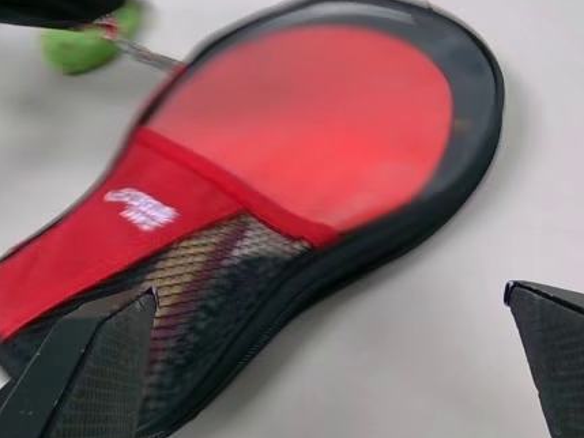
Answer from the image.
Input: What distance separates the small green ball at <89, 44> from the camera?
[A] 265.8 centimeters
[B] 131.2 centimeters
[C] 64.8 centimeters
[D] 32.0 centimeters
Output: [D]
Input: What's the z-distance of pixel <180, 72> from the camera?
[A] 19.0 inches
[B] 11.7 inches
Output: [B]
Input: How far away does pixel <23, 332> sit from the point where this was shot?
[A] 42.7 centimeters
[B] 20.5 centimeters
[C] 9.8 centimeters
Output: [B]
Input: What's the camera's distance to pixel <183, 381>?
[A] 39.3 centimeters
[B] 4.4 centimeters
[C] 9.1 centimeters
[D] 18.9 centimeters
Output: [D]
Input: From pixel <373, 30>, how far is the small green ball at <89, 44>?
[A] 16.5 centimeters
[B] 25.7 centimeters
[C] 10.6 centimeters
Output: [A]
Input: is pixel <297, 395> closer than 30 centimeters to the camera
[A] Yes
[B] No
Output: [A]
